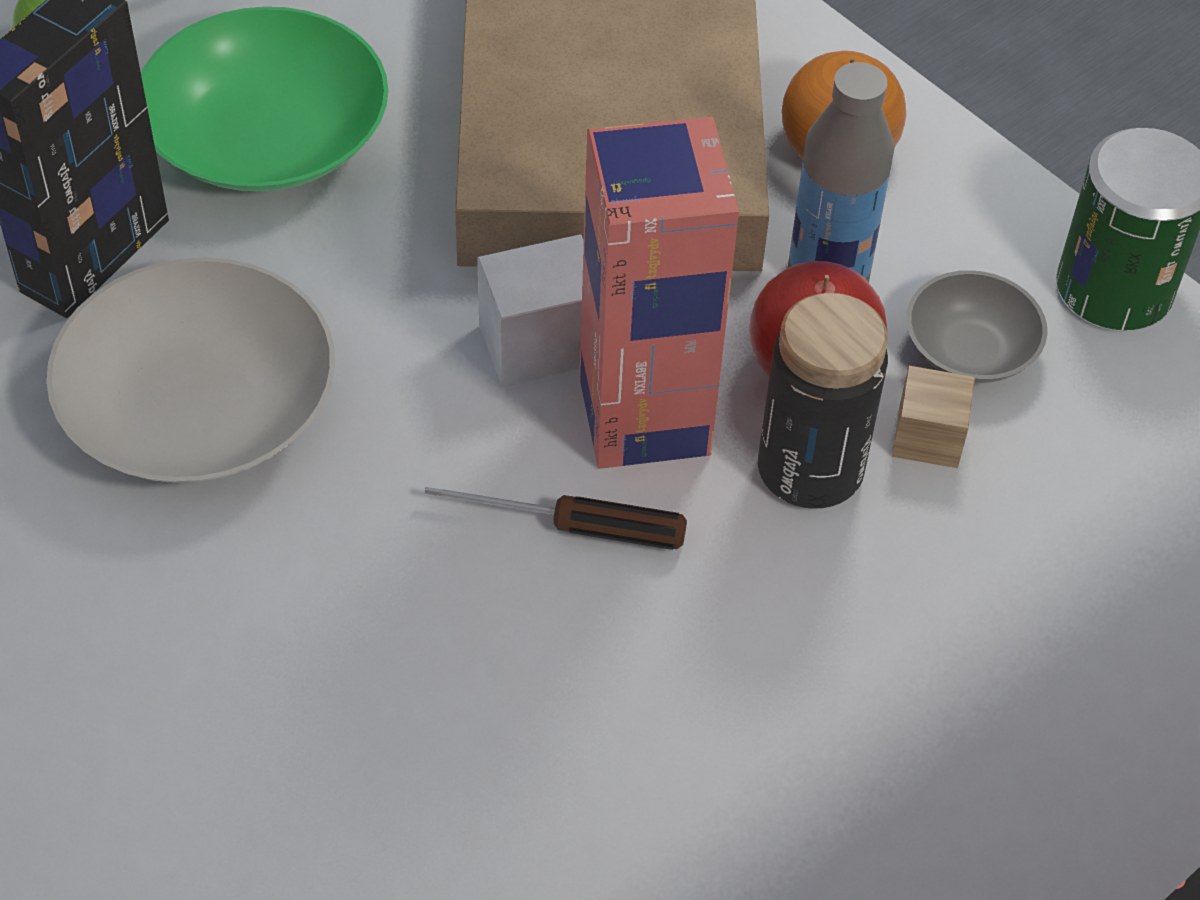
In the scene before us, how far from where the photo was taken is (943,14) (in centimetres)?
254.6

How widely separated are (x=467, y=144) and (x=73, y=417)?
297 mm

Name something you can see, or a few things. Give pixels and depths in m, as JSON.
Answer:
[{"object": "bottle", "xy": [845, 174], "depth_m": 1.285}]

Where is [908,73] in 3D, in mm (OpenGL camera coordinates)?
(209, 256, -1502)

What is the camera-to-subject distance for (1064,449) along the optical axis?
1316 millimetres

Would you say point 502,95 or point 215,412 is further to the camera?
point 502,95

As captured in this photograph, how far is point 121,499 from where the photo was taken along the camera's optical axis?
1.28 metres

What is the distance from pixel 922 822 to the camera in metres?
1.17

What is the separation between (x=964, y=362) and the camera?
1.35 metres

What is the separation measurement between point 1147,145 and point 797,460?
292 millimetres

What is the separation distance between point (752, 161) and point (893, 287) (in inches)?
4.68

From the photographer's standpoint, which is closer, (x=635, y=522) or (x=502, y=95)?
(x=635, y=522)

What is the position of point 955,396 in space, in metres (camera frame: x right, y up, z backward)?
(0.207, 0.031, -1.288)

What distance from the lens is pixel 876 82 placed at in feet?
4.13

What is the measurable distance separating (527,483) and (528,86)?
27.8 cm

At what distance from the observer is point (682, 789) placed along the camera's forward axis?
46.28 inches

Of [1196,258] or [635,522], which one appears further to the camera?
[1196,258]

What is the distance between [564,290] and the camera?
1295mm
